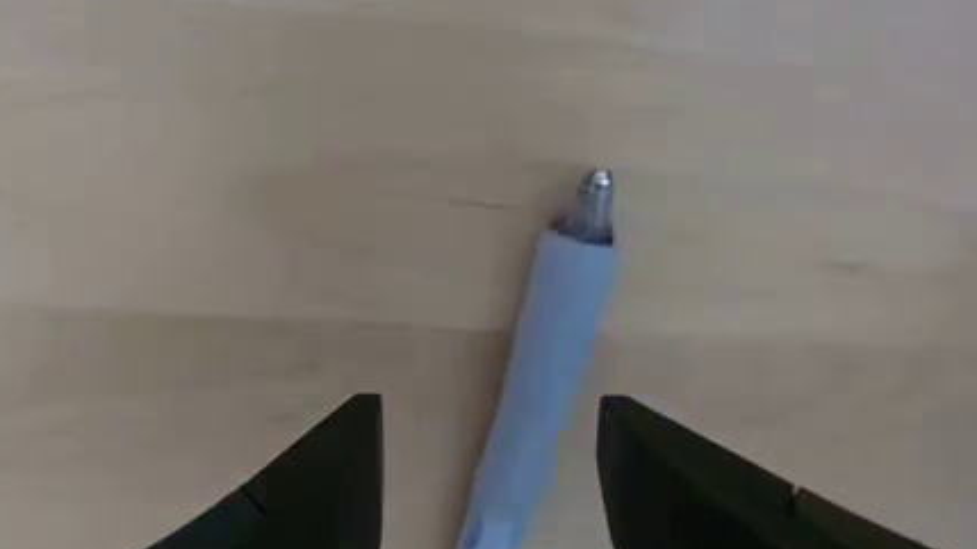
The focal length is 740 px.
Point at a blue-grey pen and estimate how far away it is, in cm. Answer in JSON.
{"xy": [577, 263], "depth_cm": 12.1}
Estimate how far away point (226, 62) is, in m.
0.111
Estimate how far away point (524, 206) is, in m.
0.124
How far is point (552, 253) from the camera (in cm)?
12.2
